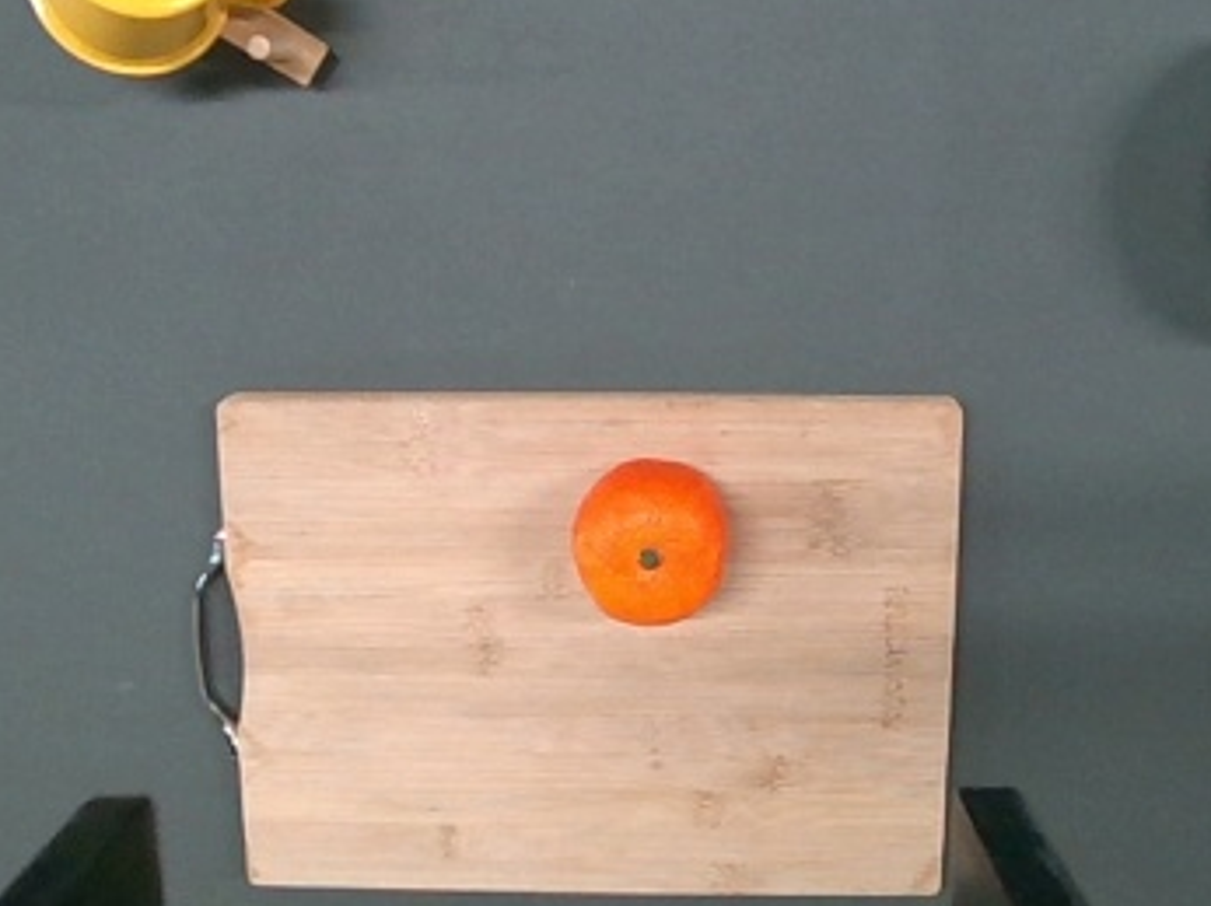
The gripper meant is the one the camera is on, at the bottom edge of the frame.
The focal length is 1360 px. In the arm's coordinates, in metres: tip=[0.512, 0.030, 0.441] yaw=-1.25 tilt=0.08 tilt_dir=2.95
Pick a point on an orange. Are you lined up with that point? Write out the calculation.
Orange: at (649, 526)
Where the gripper would land: (662, 352)
Gap right in the picture ≈ -0.006 m
Gap up in the picture ≈ -0.062 m
Picture right, in the arm's axes = (cos(yaw), sin(yaw)) = (cos(-1.25), sin(-1.25)) = (0.315, -0.949)
Picture up, in the arm's axes = (-sin(yaw), cos(yaw)) = (0.949, 0.315)
Move = gap right * picture right + gap up * picture up = -0.006 * (0.315, -0.949) + (-0.062) * (0.949, 0.315) = (-0.061, -0.014) m
Goal = tip + move = (0.512, 0.030) + (-0.061, -0.014) = (0.451, 0.016) m
Length of the move = sqrt((-0.061)^2 + (-0.014)^2) = 0.063 m
Lined up (within 0.02 m)? 0.063 >= 0.02, so no
